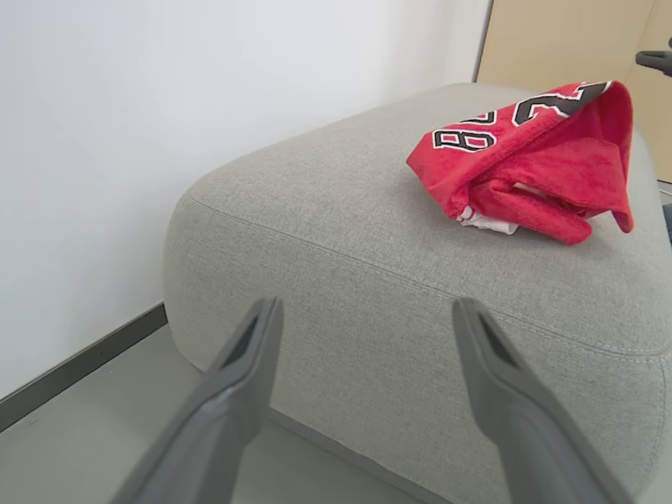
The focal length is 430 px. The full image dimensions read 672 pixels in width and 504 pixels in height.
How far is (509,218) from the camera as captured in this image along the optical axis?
38.1cm

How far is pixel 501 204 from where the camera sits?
37.7 cm

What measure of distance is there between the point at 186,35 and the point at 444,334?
23.31 inches

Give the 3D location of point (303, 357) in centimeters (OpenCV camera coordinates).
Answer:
(-3.3, 11.1, 44.8)

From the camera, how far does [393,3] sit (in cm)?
111.2

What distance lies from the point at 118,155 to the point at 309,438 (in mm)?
485

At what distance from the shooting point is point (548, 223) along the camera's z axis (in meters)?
0.38

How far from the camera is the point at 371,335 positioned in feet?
1.31

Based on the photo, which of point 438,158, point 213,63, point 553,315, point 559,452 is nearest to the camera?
point 559,452

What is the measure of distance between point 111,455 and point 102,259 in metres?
0.29

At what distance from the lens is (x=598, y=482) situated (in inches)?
2.23

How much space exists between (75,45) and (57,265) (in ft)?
0.95

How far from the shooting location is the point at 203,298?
50.4 cm

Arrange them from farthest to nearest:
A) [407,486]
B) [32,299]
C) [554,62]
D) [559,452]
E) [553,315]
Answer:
[554,62] → [32,299] → [407,486] → [553,315] → [559,452]

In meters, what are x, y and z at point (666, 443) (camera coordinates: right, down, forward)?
(0.283, 0.164, 0.325)

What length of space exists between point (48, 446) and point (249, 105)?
63.2 cm

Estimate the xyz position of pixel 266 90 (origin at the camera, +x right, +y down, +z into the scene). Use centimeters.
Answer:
(-12.9, -30.7, 84.9)

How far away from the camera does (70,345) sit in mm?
688

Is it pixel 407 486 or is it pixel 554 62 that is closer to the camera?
pixel 407 486

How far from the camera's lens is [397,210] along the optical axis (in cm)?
44.1

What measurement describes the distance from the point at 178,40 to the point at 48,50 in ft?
0.61

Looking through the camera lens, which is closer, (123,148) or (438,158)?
(438,158)
